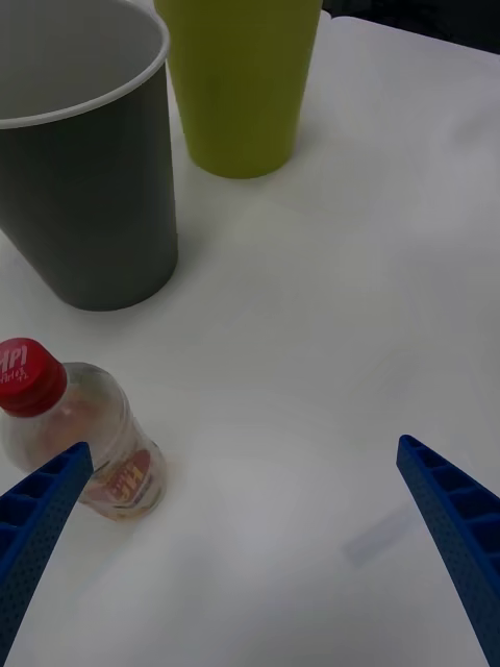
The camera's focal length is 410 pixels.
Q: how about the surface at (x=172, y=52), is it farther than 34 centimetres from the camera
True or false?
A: True
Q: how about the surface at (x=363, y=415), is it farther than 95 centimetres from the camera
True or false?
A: False
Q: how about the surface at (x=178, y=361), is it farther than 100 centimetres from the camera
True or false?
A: False
